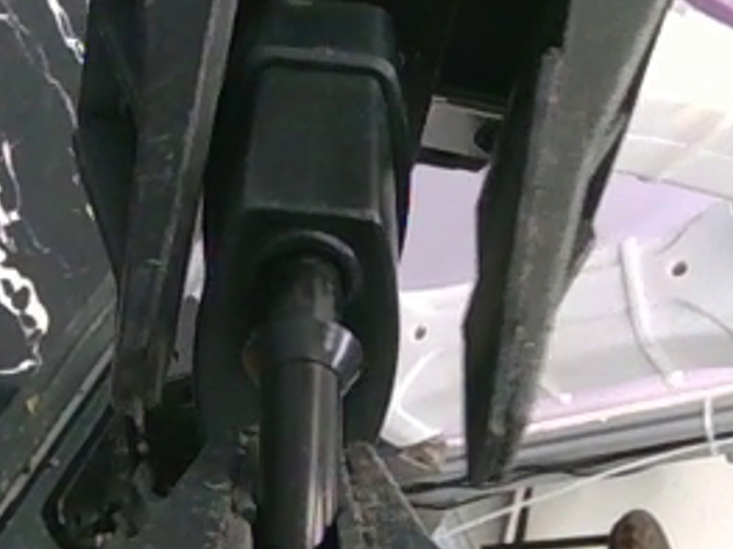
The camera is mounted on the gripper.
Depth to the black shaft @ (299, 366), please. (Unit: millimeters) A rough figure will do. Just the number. 133
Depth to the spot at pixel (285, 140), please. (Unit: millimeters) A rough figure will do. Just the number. 156
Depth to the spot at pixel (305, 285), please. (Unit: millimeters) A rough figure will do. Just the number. 143
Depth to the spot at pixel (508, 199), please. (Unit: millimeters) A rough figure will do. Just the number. 169
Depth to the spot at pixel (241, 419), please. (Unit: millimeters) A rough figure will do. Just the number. 150
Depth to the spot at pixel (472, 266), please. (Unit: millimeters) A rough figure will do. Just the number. 899
